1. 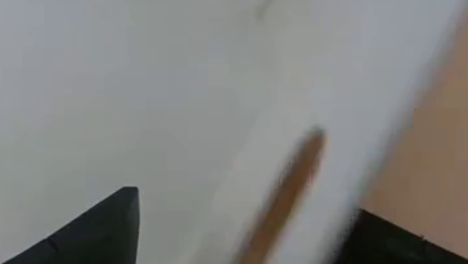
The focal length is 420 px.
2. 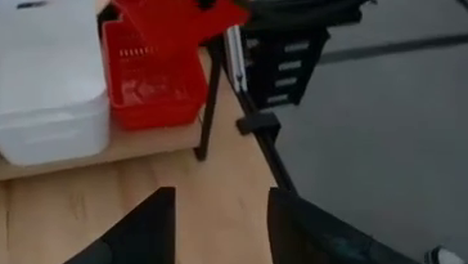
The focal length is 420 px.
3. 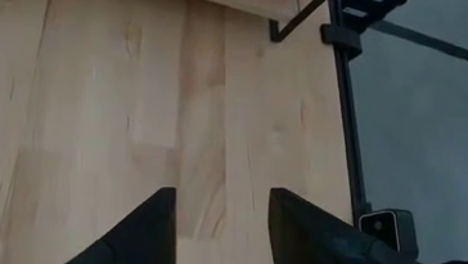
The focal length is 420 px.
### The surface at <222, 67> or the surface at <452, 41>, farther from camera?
The surface at <452, 41>.

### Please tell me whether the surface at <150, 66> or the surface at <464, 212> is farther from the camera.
The surface at <464, 212>.

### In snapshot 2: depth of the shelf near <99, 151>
~47 centimeters.

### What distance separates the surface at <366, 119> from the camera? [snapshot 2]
~179 centimeters.

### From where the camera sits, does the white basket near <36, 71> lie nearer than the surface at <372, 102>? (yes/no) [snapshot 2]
Yes.

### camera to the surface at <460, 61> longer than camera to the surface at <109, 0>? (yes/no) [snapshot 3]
Yes.

